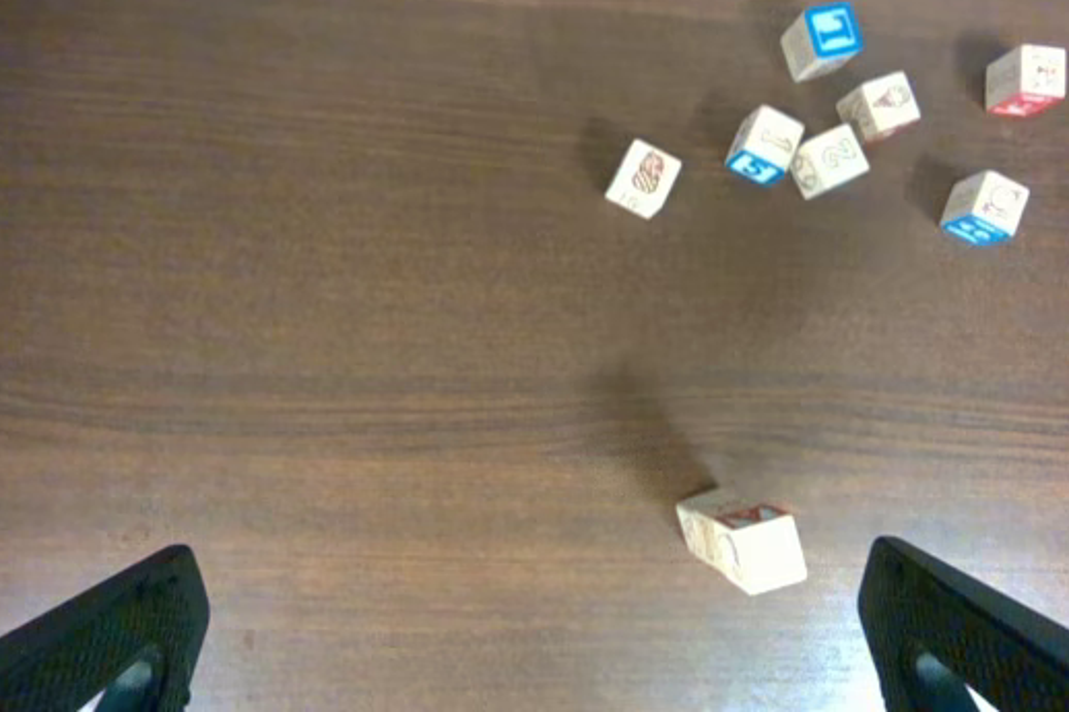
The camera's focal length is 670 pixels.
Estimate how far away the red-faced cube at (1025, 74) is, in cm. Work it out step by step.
Real size ~ 4.3 cm
Opposite edges: (1025, 46), (1025, 116)
Apparent size = 116 - 46 = 70 px
Distance from the camera = focal length * real size / apparent size = 670 * 4.3 / 70 = 41.2 cm
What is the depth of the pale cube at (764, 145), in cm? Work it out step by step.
Real size ~ 4.2 cm
Opposite edges: (748, 178), (781, 112)
Apparent size = sqrt((781 - 748)**2 + (178 - 112)**2) = 74 px
Distance from the camera = focal length * real size / apparent size = 670 * 4.2 / 74 = 38.0 cm
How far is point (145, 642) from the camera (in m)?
0.081
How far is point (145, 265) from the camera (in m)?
0.380
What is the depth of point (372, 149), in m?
0.398
